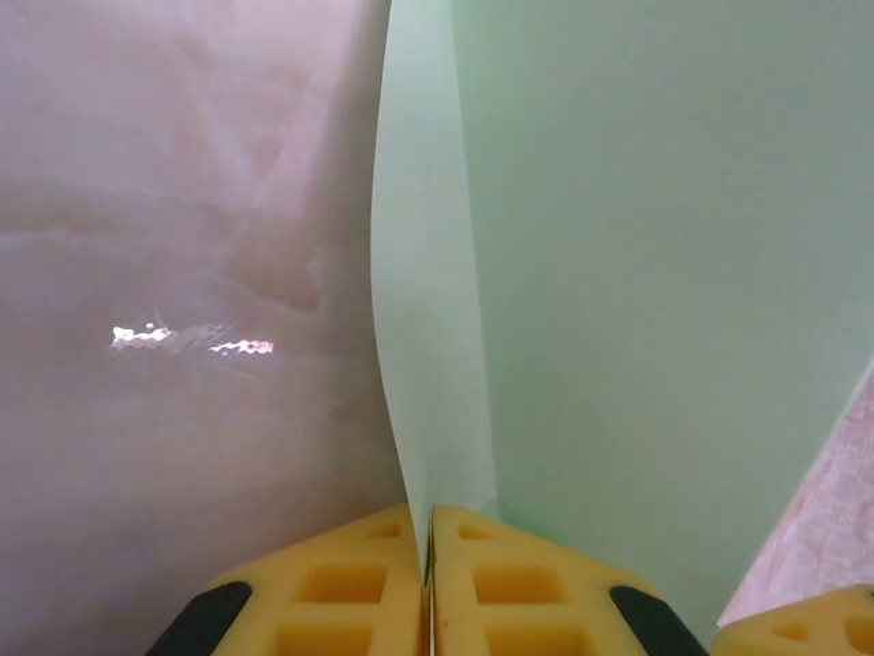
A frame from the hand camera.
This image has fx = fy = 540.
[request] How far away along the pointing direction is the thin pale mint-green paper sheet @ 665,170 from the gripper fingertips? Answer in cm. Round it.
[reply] 3 centimetres
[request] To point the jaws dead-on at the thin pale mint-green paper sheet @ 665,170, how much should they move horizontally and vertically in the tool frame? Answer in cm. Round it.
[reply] right 4 centimetres; up 6 centimetres
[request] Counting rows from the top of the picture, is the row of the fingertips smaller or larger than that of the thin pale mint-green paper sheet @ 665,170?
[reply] larger
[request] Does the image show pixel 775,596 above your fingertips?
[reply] no
